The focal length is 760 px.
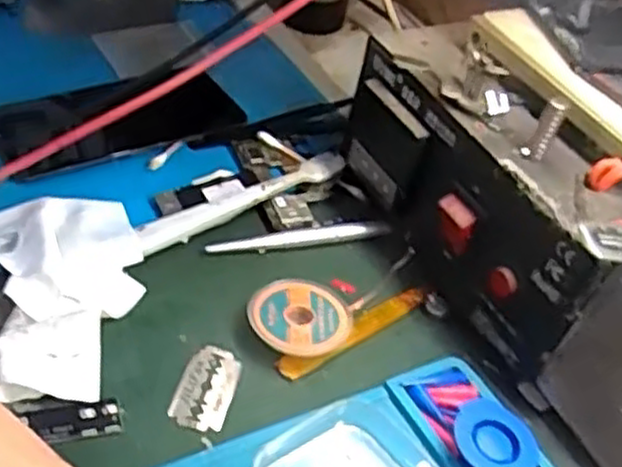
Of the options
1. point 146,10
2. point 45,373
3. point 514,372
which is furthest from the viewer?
point 146,10

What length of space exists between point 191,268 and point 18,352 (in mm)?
92

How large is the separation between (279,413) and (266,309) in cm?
5.0

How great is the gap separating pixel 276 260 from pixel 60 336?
11.2 centimetres

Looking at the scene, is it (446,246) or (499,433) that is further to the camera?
(446,246)

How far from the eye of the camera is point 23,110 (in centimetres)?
41.3

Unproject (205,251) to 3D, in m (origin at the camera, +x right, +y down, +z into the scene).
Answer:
(-0.052, 0.009, 0.368)

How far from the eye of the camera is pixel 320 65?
18.99 inches

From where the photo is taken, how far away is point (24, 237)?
34.1 cm

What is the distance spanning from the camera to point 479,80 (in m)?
0.33

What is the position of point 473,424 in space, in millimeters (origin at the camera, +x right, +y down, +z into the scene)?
(64, 76, 303)

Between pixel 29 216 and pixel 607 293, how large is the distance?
9.84 inches

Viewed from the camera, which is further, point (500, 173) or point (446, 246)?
point (446, 246)

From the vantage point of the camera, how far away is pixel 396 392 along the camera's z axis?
12.60 inches

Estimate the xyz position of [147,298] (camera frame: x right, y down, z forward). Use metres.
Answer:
(-0.075, 0.030, 0.341)

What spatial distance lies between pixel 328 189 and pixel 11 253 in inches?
6.60

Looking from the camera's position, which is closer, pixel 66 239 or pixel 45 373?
pixel 45 373

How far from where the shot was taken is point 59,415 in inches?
11.33

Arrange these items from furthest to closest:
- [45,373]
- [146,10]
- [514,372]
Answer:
1. [146,10]
2. [514,372]
3. [45,373]

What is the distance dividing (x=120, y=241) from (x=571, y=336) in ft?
0.66

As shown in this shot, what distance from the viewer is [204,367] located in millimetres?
318

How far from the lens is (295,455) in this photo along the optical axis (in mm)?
290

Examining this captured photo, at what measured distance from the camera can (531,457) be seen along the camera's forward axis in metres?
0.30
